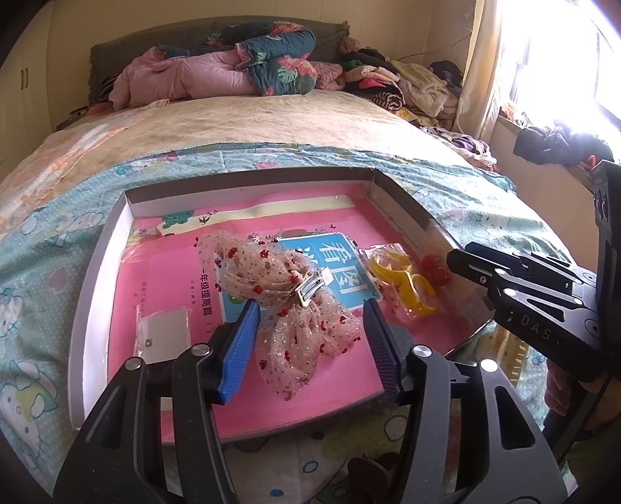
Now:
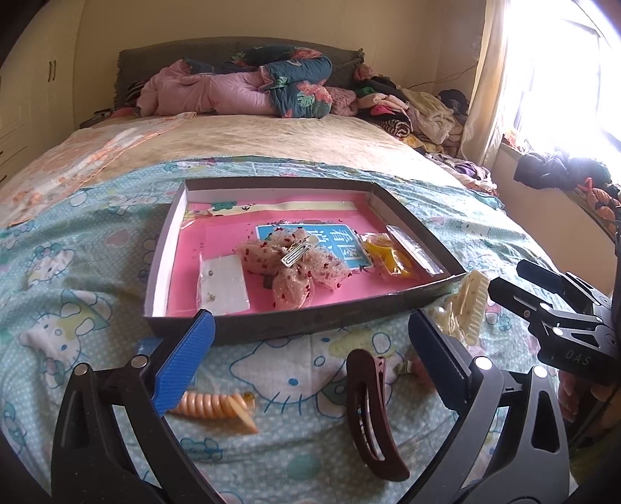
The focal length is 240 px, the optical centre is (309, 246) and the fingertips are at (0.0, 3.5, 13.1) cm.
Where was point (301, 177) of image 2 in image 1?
[279, 168]
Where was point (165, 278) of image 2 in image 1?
[98, 343]
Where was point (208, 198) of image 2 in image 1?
[157, 210]
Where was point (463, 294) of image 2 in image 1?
[502, 335]
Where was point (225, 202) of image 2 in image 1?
[179, 212]
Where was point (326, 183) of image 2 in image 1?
[313, 174]
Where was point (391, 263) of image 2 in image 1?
[409, 295]
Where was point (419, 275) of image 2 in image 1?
[445, 308]
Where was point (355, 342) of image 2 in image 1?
[361, 436]
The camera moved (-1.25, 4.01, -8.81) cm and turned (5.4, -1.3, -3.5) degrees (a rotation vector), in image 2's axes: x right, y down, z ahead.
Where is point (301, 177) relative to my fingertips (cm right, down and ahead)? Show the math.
Match in image 1: (279, 168)
Lens distortion: small
With the camera's turn undone = (279, 168) rotated by (-5.4, 1.3, 3.5) degrees = (289, 191)
Disparity in y = 191 - 177 = 14 px
Pixels from centre = 191 - 246 = -55 px
Depth = (focal length * move down - pixels from centre * move ahead) / disparity = (240 * 4.01 - (-55) * (-8.81)) / 14 = (962.4 - 484.55) / 14 = 477.85 / 14 = 34.1 cm
Right of the camera ~ -1.2 cm
Down from the camera ~ -10.1 cm
Offset = (right, down, depth) - fingertips = (-1.2, -10.1, 34.1) - (0.0, 3.5, 13.1) = (-1.2, -13.6, 21.0) cm
Is that point where the fingertips would close? no
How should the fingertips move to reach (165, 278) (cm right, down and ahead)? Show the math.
Match in image 1: (98, 343)
Lens distortion: too large to triangulate
Depth ~ 18.5 cm
Right of the camera ~ -13.0 cm
Down from the camera ~ 2.9 cm
Offset = (right, down, depth) - fingertips = (-13.0, 2.9, 18.5) - (0.0, 3.5, 13.1) = (-13.0, -0.6, 5.4) cm
Is that point where the fingertips would close? no
